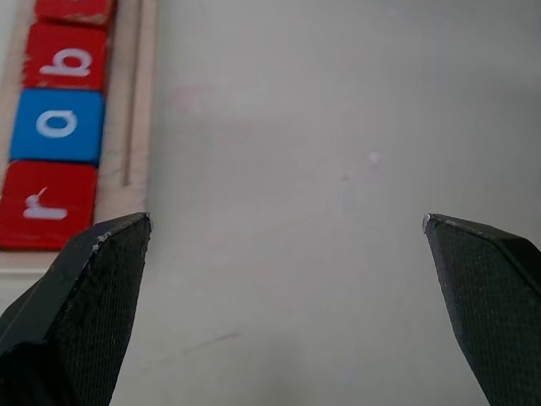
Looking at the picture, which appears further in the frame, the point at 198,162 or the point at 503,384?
the point at 198,162

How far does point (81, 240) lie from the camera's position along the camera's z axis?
0.243 feet

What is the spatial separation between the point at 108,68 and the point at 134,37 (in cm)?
2.2

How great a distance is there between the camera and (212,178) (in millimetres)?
166

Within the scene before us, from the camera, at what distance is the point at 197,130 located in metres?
0.173

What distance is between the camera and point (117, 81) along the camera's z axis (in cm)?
17.0

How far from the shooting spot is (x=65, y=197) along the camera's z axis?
0.465ft

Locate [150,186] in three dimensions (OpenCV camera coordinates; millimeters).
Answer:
(-48, -7, 159)

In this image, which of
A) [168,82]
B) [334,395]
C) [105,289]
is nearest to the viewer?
[105,289]

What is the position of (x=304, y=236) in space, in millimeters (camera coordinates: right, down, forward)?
(14, 14, 165)

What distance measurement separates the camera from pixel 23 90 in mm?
154

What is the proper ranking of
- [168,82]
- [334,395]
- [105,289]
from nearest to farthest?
[105,289], [334,395], [168,82]

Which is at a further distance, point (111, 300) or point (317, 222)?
point (317, 222)

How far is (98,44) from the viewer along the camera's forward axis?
168mm

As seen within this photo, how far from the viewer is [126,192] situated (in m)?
0.152

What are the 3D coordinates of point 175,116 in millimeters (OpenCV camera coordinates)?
(-42, -38, 173)

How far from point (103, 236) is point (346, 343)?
108 mm

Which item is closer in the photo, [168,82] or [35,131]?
[35,131]

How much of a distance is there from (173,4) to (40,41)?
6.6cm

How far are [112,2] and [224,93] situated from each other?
2.60 inches

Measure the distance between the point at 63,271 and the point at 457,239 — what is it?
79 mm

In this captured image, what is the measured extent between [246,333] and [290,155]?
7.8 centimetres

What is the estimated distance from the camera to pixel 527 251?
73 millimetres
